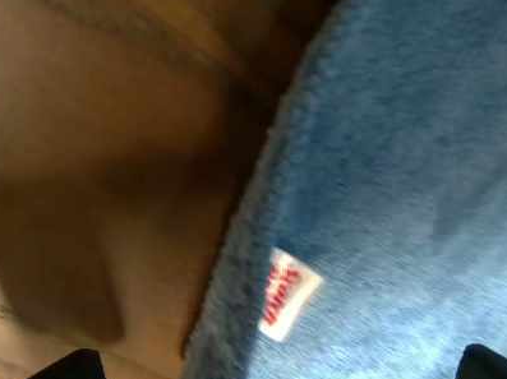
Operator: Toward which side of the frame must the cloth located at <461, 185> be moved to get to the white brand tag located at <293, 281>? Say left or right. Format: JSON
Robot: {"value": "left"}
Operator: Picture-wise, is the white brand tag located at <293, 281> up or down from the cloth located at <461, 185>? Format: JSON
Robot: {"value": "down"}
